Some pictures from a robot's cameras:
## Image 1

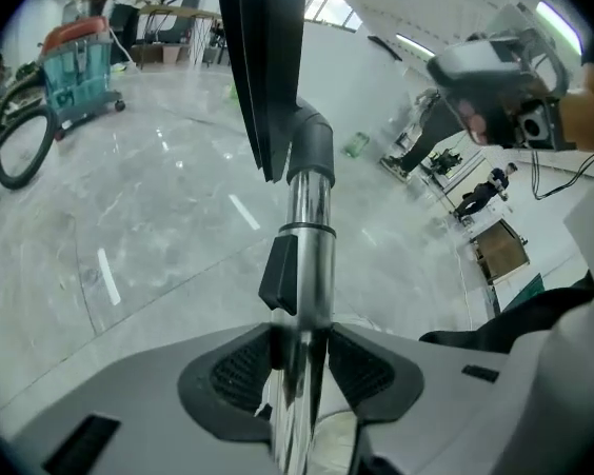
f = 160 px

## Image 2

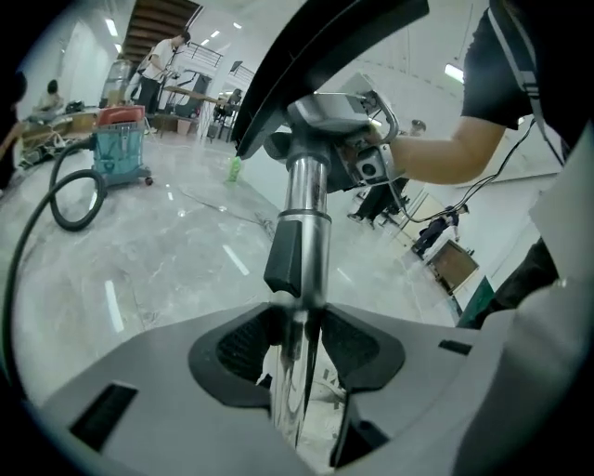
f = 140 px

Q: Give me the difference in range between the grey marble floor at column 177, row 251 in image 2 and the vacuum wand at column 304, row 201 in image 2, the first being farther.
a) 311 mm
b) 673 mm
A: a
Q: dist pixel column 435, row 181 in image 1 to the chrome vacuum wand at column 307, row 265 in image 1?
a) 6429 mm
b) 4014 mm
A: a
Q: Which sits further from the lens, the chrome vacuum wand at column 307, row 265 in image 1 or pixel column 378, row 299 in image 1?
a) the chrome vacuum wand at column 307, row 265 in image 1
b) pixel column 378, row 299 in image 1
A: b
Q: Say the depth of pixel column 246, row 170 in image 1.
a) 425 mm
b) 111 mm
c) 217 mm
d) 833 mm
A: a
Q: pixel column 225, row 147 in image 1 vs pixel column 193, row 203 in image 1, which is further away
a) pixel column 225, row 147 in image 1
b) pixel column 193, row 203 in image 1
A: a
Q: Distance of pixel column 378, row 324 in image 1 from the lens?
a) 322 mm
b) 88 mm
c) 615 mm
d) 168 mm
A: a
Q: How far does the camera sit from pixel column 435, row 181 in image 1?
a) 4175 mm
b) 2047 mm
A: a
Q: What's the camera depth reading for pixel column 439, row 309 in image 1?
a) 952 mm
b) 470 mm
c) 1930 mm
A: b
